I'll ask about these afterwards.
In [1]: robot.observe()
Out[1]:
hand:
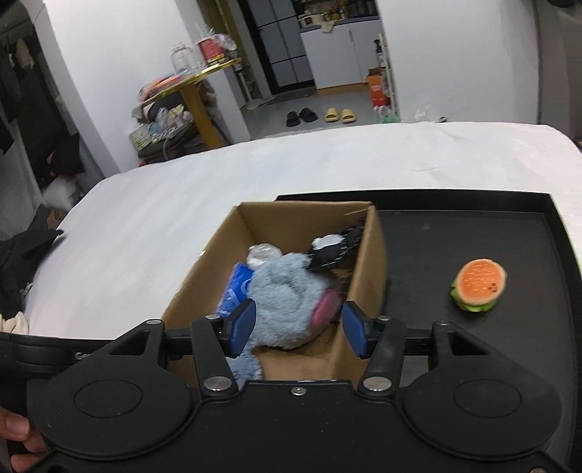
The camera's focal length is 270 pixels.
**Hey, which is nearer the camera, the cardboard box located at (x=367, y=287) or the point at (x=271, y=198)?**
The cardboard box located at (x=367, y=287)

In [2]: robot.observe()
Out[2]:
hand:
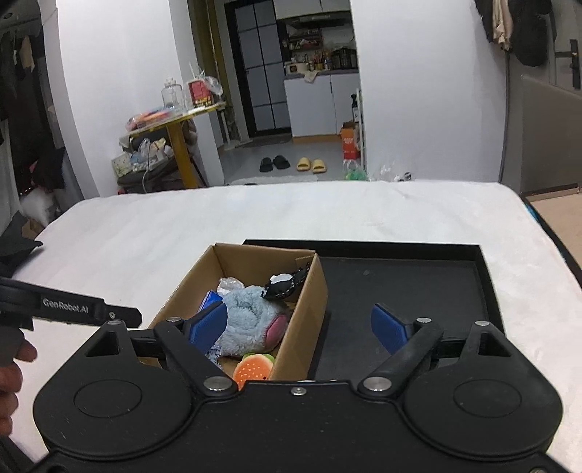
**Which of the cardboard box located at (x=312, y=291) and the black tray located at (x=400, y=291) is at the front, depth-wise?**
The cardboard box

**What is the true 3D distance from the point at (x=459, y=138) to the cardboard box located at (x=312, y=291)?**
151.5cm

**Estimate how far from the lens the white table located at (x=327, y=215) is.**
59.7cm

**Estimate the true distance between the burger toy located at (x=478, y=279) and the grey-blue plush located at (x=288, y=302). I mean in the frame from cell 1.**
18.2cm

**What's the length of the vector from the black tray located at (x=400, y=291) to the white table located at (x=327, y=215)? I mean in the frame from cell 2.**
27.8cm

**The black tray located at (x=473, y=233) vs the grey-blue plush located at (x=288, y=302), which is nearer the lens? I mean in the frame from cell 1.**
The grey-blue plush

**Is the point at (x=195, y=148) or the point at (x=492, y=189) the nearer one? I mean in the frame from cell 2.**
The point at (x=492, y=189)

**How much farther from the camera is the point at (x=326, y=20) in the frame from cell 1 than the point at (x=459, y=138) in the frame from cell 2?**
63.7cm

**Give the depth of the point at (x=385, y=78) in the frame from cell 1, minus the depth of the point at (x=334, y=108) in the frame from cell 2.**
-84.0cm

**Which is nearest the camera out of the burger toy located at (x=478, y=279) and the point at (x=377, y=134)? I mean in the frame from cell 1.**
The burger toy located at (x=478, y=279)

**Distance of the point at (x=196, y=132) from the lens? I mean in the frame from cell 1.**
137.0cm

